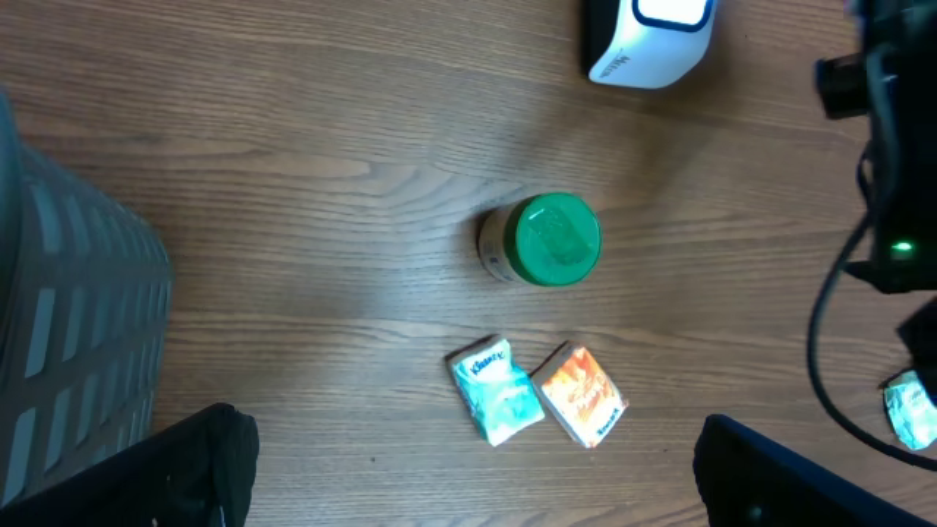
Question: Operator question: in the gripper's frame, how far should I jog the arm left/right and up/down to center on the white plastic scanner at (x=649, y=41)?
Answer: 142 mm to the right; 66 mm up

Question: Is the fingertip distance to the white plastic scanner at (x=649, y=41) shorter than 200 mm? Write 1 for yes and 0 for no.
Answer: 0

